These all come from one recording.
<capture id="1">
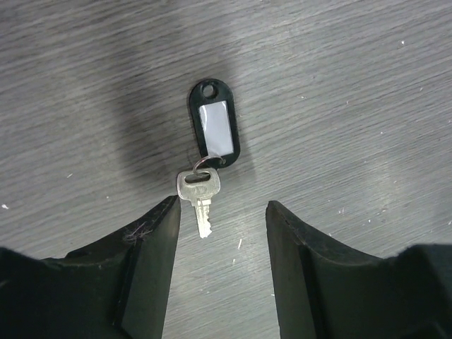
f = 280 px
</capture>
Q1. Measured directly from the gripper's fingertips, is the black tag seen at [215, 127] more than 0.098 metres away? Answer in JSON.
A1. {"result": false}

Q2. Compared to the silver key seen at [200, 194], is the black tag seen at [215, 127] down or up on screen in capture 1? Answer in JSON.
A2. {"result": "up"}

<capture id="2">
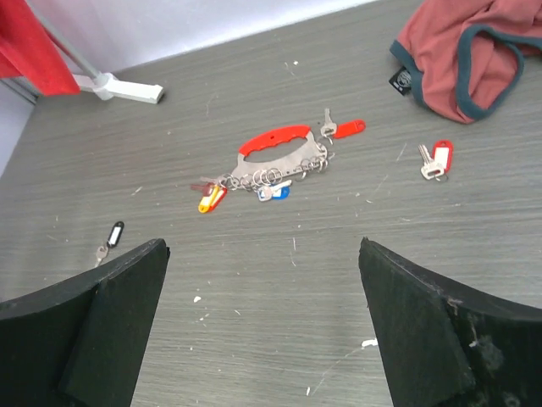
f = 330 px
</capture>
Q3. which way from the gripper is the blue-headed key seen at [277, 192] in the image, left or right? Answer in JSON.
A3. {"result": "right"}

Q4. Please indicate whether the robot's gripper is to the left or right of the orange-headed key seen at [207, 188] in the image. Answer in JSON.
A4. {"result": "right"}

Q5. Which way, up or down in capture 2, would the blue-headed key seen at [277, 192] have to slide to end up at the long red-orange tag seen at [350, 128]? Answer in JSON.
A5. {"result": "up"}

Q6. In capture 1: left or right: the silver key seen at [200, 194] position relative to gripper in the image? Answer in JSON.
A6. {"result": "left"}

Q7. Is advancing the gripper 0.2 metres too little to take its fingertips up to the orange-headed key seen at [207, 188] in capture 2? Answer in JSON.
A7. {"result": true}

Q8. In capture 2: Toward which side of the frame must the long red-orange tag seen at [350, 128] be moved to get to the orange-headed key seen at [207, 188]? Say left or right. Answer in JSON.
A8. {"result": "left"}

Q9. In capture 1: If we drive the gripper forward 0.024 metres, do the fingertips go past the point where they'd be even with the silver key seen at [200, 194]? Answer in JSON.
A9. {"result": true}

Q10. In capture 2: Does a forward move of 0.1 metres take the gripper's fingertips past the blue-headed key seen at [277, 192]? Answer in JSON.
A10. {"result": false}

